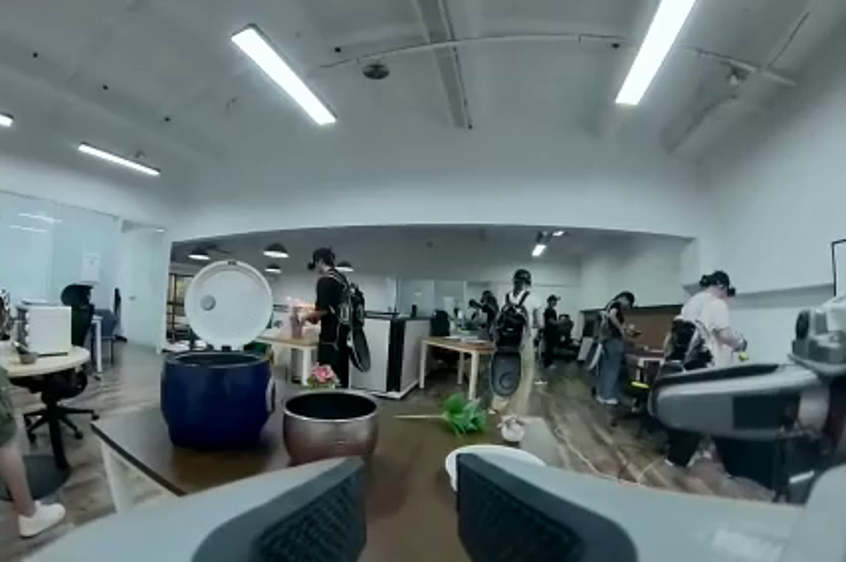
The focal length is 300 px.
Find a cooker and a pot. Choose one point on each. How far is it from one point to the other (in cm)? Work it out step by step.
Cooker: at (218, 396), depth ≈ 60.1 cm
Pot: at (331, 426), depth ≈ 53.8 cm
Offset across the image ≈ 28.7 cm
Depth offset = 60.1 - 53.8 = 6.3 cm
Distance = sqrt(offset across the image^2 + depth offset^2) = sqrt(28.7^2 + 6.3^2) = 29.4 cm
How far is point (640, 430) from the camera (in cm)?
249.8
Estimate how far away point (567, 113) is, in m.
2.790
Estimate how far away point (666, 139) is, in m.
2.523
